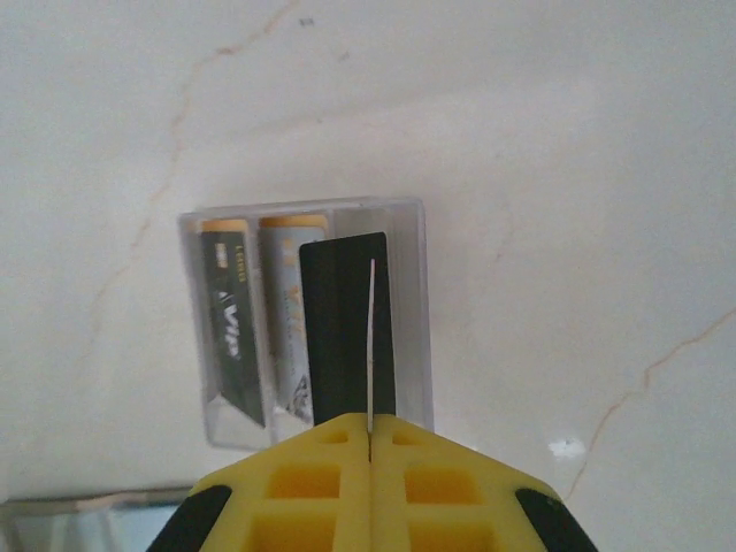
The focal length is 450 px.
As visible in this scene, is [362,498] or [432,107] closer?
[362,498]

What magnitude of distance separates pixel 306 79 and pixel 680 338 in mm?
217

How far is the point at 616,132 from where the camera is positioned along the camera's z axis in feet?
0.664

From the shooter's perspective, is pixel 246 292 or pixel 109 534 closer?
pixel 246 292

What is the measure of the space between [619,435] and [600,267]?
86 mm

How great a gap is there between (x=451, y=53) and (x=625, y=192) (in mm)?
102

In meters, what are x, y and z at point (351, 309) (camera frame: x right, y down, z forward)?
(-0.005, 0.013, 0.172)

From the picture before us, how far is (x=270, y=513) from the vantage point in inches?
2.29

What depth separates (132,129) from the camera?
0.227m

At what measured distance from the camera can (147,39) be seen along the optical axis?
219mm

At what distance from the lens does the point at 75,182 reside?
9.26 inches

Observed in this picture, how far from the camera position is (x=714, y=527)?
0.226m

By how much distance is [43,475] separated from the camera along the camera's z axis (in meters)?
0.267

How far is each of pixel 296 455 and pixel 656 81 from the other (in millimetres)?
219

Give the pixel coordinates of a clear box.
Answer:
(408, 229)

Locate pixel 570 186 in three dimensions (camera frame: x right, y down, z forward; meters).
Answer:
(0.095, -0.041, 0.209)

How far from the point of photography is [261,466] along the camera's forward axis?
69 millimetres

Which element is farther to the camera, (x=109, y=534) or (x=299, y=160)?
(x=109, y=534)

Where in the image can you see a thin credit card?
(370, 346)
